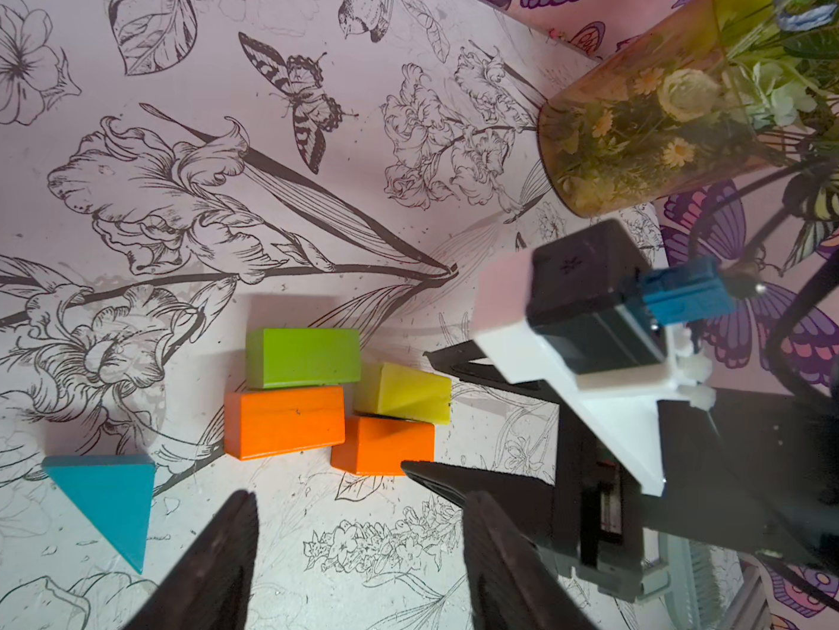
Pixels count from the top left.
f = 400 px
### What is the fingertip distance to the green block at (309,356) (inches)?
5.2in.

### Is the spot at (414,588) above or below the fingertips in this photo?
Below.

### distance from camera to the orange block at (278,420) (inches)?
8.2in.

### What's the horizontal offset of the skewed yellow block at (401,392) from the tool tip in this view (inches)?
Right: 0.9in.

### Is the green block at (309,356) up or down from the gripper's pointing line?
Down.

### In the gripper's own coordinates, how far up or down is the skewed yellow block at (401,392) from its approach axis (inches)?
Down: 3.2in.

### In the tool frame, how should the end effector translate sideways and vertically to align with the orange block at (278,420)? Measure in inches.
Left: 1.8in / down: 2.5in.

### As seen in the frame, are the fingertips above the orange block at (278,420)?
No.

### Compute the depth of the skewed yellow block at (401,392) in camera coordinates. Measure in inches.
9.9in.

